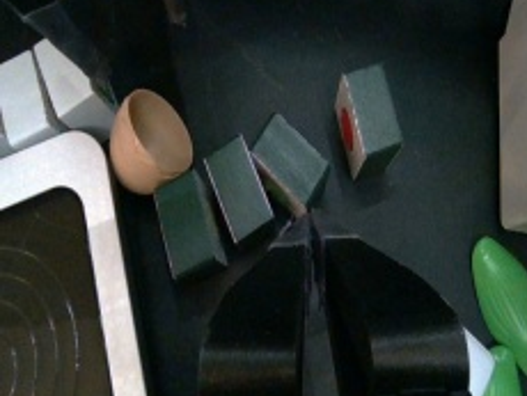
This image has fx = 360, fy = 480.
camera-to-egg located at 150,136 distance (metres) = 0.19
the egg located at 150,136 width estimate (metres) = 0.04
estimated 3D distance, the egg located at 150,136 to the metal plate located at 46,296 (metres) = 0.07
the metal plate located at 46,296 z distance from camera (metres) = 0.17
